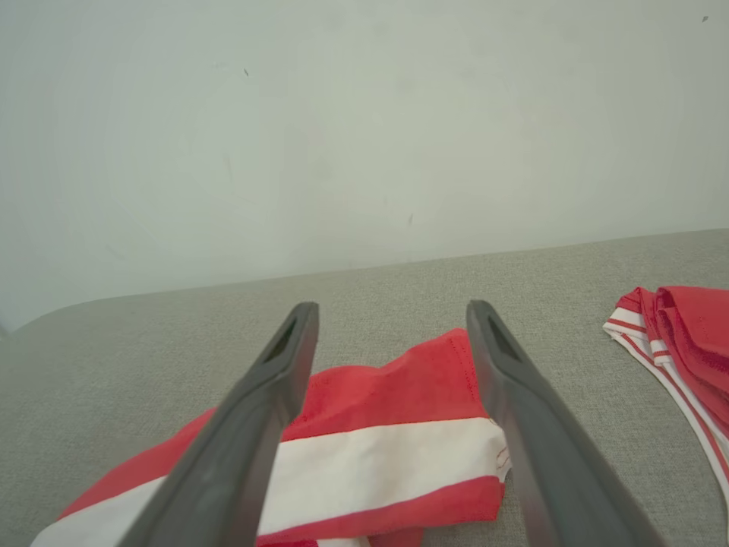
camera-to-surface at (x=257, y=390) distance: 7.8 centimeters
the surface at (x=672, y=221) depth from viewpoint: 46.1 centimeters
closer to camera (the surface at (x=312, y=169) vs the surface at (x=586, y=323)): The surface at (x=586, y=323)
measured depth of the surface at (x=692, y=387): 18.7 centimeters
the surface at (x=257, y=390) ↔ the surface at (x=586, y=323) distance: 26.6 centimeters
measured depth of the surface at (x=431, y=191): 52.6 centimeters
